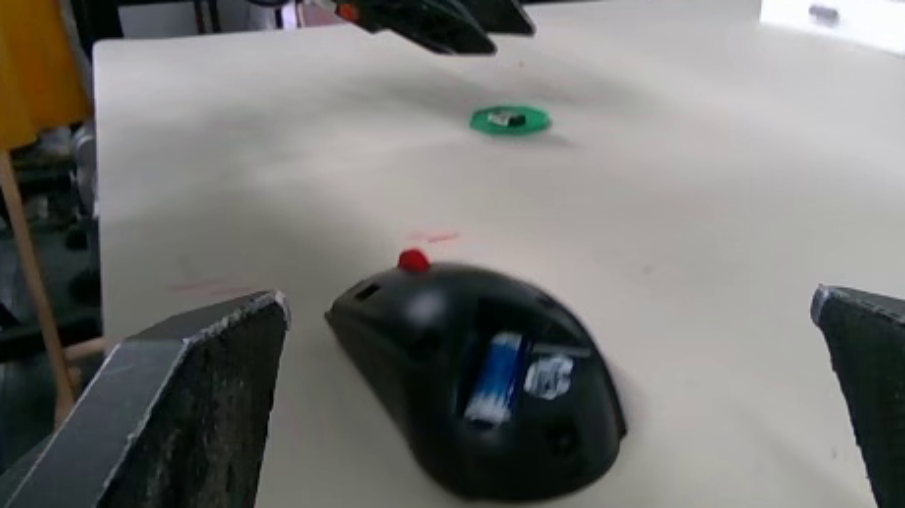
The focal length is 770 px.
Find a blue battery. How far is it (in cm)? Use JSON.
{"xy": [492, 394], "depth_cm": 19.7}
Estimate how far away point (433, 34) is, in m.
0.442
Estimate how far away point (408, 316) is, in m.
0.224
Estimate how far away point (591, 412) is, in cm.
19.6
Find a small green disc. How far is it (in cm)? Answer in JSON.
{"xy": [510, 119], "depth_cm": 45.7}
